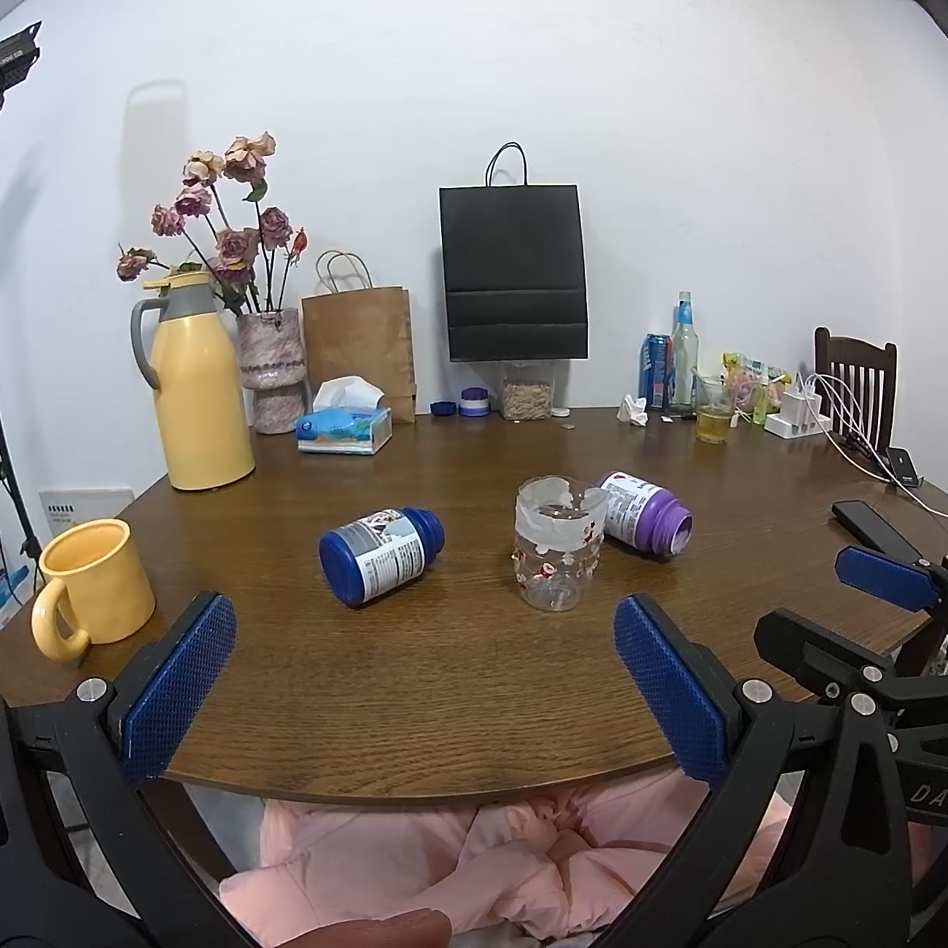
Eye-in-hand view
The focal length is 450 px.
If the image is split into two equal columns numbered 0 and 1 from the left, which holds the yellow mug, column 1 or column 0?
Column 0
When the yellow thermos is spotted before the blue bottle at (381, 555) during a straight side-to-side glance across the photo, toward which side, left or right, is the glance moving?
Right
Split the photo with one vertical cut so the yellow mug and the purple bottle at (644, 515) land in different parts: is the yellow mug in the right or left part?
Left
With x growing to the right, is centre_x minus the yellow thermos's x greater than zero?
Yes
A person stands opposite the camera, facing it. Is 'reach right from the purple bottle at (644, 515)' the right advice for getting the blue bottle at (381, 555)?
Yes
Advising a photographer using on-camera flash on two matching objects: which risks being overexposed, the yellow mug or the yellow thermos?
The yellow mug
